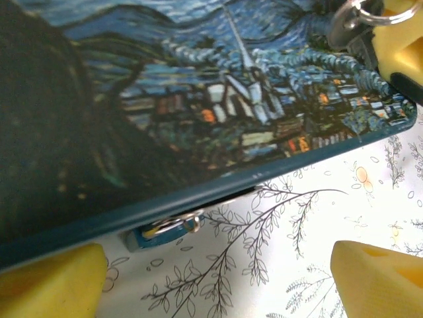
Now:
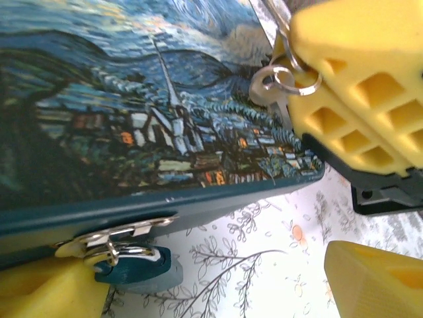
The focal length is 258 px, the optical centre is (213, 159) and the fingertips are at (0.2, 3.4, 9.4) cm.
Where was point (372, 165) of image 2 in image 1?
out of view
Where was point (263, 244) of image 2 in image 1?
[321, 183]
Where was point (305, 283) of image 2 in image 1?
[366, 225]
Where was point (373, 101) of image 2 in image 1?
out of view
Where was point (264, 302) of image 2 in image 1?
[318, 237]
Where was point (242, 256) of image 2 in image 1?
[298, 192]
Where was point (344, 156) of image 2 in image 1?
out of view
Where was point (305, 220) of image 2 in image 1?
[371, 163]
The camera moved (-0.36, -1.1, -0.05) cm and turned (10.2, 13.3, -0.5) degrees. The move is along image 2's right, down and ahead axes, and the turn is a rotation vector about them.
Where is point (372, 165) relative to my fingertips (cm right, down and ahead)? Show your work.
Match in image 1: out of view, so can't triangulate
Depth by eye ≈ 9.5 cm
Right of the camera = (x − centre x) × depth / focal length = (372 − 213) × 9.5 / 258 = 5.9 cm
Down from the camera = (y − centre y) × depth / focal length = (165 − 159) × 9.5 / 258 = 0.2 cm
From the fingertips = (right, down, depth) − fingertips = (5.9, 0.2, 9.5) − (0.2, 3.4, 9.4) = (5.7, -3.2, 0.1) cm
Between the fingers? no
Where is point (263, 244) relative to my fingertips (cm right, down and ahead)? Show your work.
Match in image 1: (321, 183)
Lens distortion: small
Without the rotation = (321, 183) rotated by (-10.2, -13.3, 0.5) degrees = (258, 228)
Parallax in y = 228 − 244 = -16 px
Pixels from centre = 228 − 159 = 69 px
Depth = (focal length × move down − pixels from centre × move ahead) / parallax = (258 × (-1.1) − 69 × (-0.05)) / (-16) = (-283.8 − (-3.45)) / (-16) = -280.35 / (-16) = 17.5 cm
Right of the camera = (x − centre x) × depth / focal length = (263 − 213) × 17.5 / 258 = 3.4 cm
Down from the camera = (y − centre y) × depth / focal length = (244 − 159) × 17.5 / 258 = 5.8 cm
From the fingertips = (right, down, depth) − fingertips = (3.4, 5.8, 17.5) − (0.2, 3.4, 9.4) = (3.2, 2.4, 8.1) cm
Between the fingers? no
